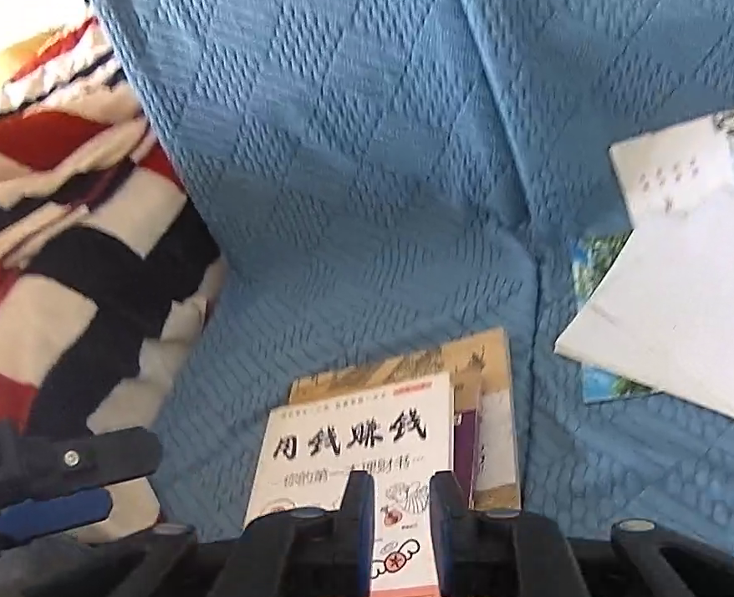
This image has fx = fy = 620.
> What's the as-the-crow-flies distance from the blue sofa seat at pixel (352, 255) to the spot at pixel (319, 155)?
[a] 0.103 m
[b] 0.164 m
a
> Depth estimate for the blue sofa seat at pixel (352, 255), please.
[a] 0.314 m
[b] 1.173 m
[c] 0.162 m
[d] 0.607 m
d
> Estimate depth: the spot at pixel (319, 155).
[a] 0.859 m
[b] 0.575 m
b
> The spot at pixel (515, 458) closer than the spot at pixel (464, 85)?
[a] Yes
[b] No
a
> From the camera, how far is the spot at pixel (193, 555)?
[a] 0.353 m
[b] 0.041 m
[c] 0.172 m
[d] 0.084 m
d
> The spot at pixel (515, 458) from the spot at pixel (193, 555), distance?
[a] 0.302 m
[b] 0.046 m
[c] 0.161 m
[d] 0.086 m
a
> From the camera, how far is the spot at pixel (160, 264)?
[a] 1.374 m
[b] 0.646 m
b
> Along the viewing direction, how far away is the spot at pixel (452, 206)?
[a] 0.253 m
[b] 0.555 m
b
